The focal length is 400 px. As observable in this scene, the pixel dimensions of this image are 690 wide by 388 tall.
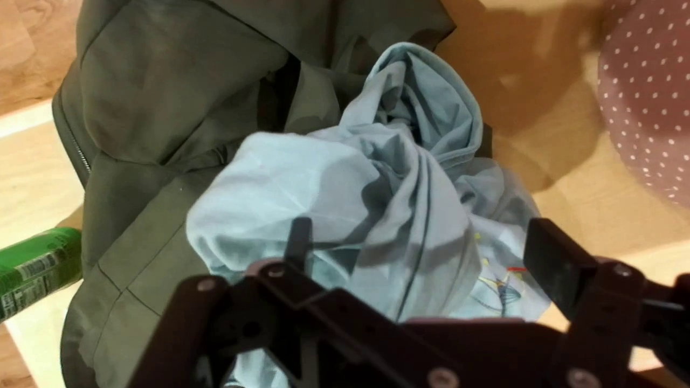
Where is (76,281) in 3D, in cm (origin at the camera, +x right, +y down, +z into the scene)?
(-30.7, 9.8, 44.9)

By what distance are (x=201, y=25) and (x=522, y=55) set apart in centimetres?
30.3

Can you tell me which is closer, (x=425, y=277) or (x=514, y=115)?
(x=425, y=277)

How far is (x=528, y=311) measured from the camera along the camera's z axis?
0.643 ft

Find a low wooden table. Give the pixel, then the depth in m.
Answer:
(582,221), 0.429 m

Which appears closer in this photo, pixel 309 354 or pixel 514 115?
pixel 309 354

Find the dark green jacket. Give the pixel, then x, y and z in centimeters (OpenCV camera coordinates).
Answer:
(161,135), at (-13.2, -4.3, 28.1)

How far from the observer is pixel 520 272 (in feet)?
0.638

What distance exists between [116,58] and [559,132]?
16.29 inches

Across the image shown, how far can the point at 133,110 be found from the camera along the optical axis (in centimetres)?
28.9

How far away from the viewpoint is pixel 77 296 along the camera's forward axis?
0.322 m

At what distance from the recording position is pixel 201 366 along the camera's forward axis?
0.273ft

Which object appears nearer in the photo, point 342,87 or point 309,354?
point 309,354

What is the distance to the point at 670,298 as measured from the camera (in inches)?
4.39

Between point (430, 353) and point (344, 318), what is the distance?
0.021 m

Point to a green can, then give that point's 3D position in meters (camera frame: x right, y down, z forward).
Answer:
[40,264], at (-0.300, 0.067, 0.387)

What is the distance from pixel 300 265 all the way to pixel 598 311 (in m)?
0.081

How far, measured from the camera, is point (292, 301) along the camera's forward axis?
100 millimetres

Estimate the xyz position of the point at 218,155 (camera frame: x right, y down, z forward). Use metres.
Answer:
(-0.095, -0.029, 0.290)

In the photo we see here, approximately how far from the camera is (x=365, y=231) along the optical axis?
6.33 inches
